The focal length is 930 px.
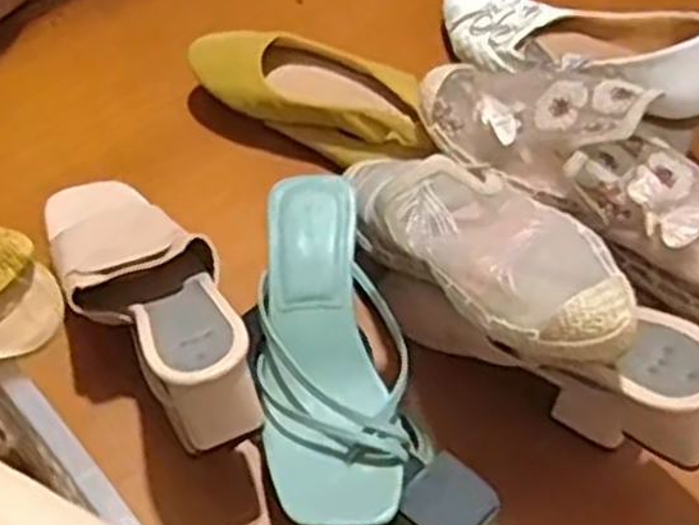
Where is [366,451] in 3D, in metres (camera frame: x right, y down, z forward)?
(0.010, 0.112, 0.554)

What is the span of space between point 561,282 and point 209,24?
496mm

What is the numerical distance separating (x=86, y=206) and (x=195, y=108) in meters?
0.139

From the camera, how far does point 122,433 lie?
619 mm

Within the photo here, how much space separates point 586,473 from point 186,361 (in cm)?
28.2

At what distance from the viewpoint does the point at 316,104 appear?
0.760 m

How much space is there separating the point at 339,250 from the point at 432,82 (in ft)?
0.505

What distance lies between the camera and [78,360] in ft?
2.117

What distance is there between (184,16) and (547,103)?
39.3 centimetres

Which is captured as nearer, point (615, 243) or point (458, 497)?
point (458, 497)

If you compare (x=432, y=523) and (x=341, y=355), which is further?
(x=341, y=355)

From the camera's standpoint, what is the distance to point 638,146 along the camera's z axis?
62.8 centimetres

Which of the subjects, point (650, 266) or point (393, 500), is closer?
point (393, 500)

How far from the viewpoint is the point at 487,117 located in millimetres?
646

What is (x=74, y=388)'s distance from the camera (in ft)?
2.098

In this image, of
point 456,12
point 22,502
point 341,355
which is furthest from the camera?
point 456,12

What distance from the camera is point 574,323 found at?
47.2cm

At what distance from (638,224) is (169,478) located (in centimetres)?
34.1

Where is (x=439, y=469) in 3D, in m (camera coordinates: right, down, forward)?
(0.052, 0.121, 0.548)

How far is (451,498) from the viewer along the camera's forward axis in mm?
540

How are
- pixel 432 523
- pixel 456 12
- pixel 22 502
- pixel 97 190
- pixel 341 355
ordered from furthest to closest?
pixel 456 12
pixel 97 190
pixel 341 355
pixel 432 523
pixel 22 502

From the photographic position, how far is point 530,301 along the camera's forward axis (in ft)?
1.597

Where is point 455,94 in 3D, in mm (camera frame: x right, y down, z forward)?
(74, -119, 668)
